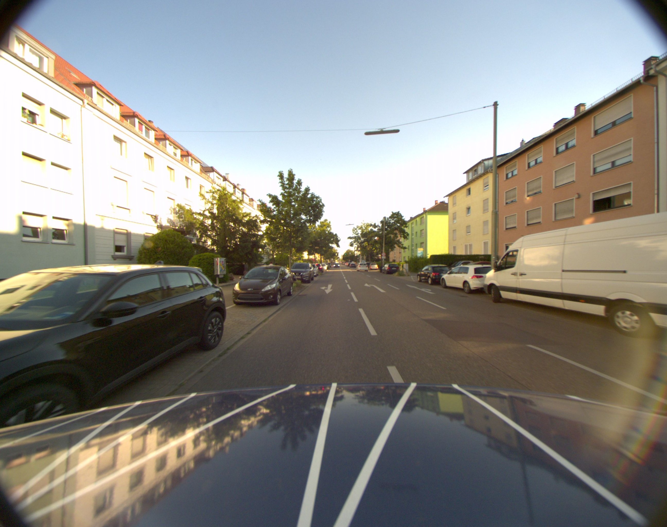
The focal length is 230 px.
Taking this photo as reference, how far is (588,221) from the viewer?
17.2m

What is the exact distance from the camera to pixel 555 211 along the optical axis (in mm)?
19875

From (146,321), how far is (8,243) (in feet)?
46.5

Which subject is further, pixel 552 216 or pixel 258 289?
pixel 552 216

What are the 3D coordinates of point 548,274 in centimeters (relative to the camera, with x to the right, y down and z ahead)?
(632, 23, 694)

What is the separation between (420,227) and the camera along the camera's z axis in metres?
51.8

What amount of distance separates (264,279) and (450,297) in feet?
30.7

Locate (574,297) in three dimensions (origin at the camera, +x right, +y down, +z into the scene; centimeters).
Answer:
(630, 82, 616)

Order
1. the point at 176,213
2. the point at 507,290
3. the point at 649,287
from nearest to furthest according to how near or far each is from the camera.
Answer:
the point at 649,287 < the point at 507,290 < the point at 176,213

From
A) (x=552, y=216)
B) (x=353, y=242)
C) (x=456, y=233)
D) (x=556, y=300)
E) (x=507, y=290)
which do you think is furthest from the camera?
(x=353, y=242)

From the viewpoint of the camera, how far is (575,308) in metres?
6.10

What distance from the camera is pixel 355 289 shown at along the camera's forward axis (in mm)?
14789

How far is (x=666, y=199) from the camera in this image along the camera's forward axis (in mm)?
13052

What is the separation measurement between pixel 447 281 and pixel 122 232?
21.6 meters

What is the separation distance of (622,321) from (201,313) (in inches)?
342

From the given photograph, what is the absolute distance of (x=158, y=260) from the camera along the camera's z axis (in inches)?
602

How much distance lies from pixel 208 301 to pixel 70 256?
14.7 meters

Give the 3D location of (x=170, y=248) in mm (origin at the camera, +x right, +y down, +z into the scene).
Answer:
(-10935, -1193, 15638)

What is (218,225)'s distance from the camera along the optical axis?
20.9 meters

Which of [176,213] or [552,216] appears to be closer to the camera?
[176,213]

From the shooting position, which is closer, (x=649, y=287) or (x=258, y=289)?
(x=649, y=287)

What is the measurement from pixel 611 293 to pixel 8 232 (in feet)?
69.8

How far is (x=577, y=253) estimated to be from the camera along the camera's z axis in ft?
20.2
